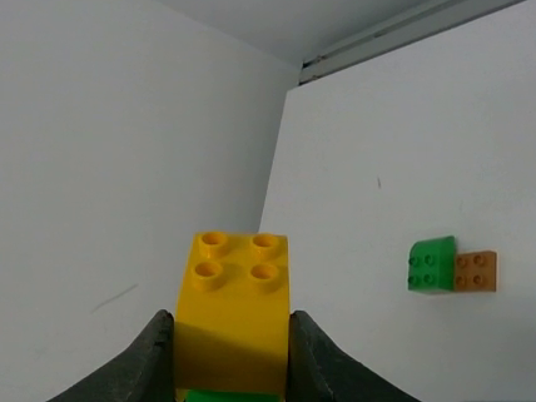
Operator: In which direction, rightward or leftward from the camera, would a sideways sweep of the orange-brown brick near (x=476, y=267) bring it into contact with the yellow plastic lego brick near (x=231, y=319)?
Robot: leftward
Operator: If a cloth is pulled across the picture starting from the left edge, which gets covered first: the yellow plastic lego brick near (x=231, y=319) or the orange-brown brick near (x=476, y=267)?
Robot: the yellow plastic lego brick
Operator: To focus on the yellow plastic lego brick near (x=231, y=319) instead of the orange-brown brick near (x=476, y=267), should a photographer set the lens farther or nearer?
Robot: nearer
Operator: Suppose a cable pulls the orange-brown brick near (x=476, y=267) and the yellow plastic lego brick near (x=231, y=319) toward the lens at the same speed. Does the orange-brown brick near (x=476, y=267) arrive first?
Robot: no
